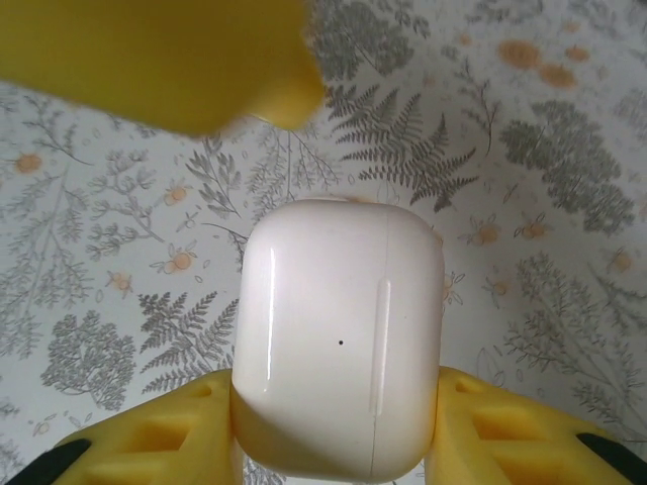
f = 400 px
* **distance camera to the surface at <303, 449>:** 76 millimeters
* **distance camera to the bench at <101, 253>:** 290 millimeters
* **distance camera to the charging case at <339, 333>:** 77 millimeters
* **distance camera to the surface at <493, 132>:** 331 millimeters
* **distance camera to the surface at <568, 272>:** 278 millimeters
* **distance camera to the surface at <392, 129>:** 334 millimeters
